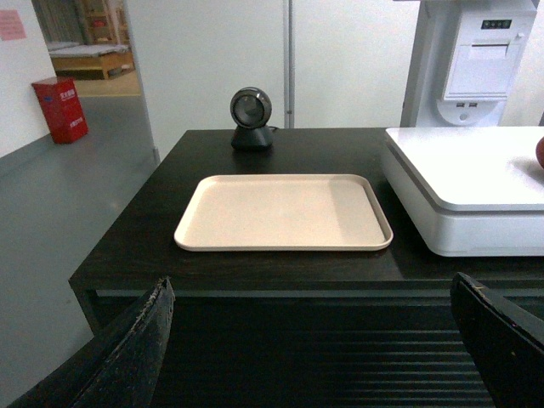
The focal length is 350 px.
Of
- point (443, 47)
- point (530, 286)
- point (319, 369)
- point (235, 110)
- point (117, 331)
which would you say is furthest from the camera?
point (235, 110)

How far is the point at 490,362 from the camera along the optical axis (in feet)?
0.278

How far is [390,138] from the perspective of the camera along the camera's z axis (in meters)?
0.586

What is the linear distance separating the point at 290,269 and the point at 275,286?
30 mm

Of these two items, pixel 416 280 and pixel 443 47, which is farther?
pixel 443 47

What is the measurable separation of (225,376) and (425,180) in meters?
0.390

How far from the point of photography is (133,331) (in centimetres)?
7.7

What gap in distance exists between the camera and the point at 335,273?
0.424 m

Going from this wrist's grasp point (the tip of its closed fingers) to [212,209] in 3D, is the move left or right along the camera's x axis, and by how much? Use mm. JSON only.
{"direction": "left", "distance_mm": 120}

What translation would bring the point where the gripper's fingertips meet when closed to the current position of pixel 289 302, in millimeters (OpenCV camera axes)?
(2, 91, 330)

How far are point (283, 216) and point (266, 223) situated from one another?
32mm

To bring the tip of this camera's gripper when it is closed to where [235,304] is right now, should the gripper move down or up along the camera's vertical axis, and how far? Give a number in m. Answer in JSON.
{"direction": "down", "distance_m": 0.096}

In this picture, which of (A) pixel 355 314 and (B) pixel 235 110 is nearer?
(A) pixel 355 314

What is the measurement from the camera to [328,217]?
1.734 feet

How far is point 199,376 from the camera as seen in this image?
0.496 metres

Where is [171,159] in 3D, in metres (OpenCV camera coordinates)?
(-0.240, -0.115, 0.749)

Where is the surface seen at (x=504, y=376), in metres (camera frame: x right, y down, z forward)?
(0.053, 0.039, 0.081)

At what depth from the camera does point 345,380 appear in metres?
0.496

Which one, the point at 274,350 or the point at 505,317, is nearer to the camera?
the point at 505,317

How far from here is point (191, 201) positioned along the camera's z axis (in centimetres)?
55.4

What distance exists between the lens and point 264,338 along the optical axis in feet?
1.503

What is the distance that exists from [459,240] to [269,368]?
1.004ft

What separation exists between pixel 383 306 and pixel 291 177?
0.299 meters

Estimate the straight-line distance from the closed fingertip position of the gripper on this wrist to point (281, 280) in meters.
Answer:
0.321

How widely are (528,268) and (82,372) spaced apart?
0.496 meters

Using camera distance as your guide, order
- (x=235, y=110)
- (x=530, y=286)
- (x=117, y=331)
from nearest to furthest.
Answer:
(x=117, y=331) < (x=530, y=286) < (x=235, y=110)

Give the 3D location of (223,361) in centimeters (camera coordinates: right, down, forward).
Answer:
(-8.0, 21.2, 48.0)
